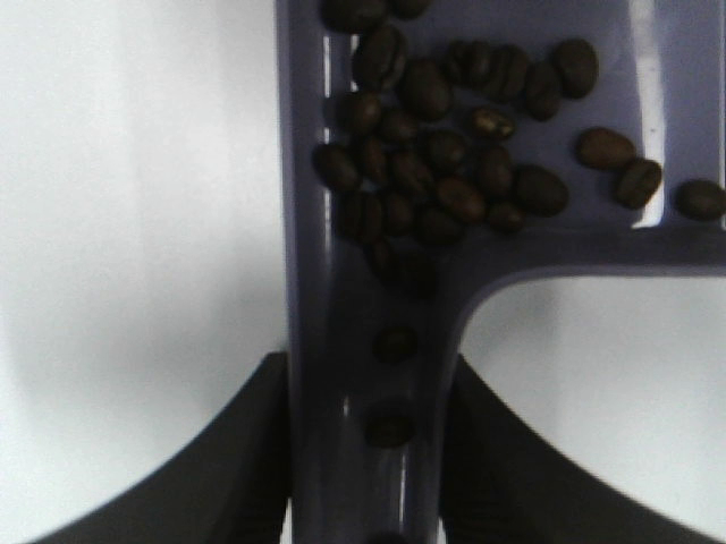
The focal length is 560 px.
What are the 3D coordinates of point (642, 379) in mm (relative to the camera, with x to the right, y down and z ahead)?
(65, 30, 131)

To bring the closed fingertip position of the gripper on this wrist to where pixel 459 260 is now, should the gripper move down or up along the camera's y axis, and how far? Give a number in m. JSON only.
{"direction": "up", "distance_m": 0.029}

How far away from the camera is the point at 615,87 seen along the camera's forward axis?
125 millimetres

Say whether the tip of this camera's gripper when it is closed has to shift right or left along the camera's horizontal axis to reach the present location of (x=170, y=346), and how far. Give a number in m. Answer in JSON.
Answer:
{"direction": "left", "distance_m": 0.043}

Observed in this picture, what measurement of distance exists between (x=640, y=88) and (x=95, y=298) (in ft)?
0.424

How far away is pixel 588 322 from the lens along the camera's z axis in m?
0.127

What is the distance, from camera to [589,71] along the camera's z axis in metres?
0.120

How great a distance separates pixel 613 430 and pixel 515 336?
3.4 cm

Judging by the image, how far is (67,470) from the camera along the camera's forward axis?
0.134m

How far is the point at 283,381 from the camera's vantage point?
0.105 metres

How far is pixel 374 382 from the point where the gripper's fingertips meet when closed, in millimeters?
8

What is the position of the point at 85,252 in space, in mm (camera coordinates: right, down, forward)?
(-59, 1, 122)

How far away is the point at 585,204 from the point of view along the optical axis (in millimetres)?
127

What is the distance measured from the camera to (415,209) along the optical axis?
123 millimetres

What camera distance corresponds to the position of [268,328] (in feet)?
0.415

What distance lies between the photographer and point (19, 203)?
0.119 m

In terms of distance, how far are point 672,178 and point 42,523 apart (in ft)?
0.558

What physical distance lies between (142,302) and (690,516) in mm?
140

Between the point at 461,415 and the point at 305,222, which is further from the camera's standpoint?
the point at 305,222

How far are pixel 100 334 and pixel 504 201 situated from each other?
94 millimetres

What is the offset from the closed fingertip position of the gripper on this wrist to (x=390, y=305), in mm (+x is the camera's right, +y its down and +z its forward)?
(7, -19, 6)

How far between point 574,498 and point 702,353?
3.11 inches

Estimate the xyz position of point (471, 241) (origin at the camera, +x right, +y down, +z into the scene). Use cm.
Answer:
(2.4, -0.1, 12.4)

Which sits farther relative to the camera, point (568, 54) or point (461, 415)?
point (568, 54)
